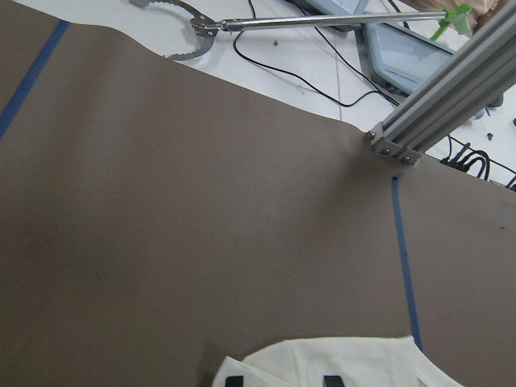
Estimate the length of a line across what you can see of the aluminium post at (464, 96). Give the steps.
True size ≈ 6.3 cm
Edges: (439, 69), (478, 111)
Size in pixels = √((478 - 439)² + (111 - 69)²) = 57 px
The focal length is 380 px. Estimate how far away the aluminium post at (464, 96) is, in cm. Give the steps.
Distance = focal length × true size / size in pixels = 380 × 6.3 / 57 = 42.0 cm
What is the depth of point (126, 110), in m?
0.348
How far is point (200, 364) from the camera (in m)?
0.273
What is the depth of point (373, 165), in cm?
47.3
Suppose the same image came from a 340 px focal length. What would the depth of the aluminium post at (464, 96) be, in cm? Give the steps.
Distance = focal length × true size / size in pixels = 340 × 6.3 / 57 = 37.6 cm
